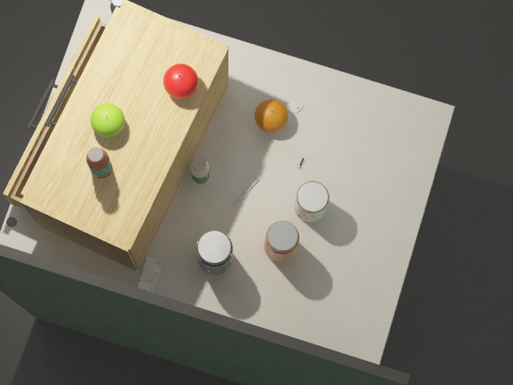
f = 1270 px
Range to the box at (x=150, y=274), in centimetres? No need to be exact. ~281 centimetres
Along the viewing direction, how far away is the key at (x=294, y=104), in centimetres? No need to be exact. ~297 centimetres
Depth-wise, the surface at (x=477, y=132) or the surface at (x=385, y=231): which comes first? the surface at (x=385, y=231)
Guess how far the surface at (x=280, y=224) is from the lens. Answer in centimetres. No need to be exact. ~277 centimetres
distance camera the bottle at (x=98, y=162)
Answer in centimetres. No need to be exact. ~255 centimetres
